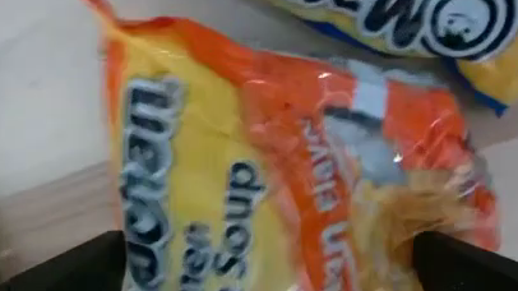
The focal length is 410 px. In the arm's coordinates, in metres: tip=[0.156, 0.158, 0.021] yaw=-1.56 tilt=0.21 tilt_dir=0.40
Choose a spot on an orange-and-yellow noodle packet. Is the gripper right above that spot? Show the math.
Orange-and-yellow noodle packet: at (281, 215)
Spot straight below the gripper: (271, 250)
Offset right in the picture ≈ 0.001 m
Offset up in the picture ≈ 0.013 m
Picture right, in the arm's axes = (cos(yaw), sin(yaw)) = (cos(-1.56), sin(-1.56)) = (0.011, -1.000)
Picture up, in the arm's axes = (-sin(yaw), cos(yaw)) = (1.000, 0.011)
Move = offset right × picture right + offset up × picture up = 0.001 × (0.011, -1.000) + 0.013 × (1.000, 0.011) = (0.013, -0.001) m
Goal = tip + move = (0.156, 0.158) + (0.013, -0.001) = (0.169, 0.157) m
Distance to move = √(0.013² + (-0.001)²) = 0.013 m
Lined up (within 0.02 m)? 0.013 < 0.02, so yes
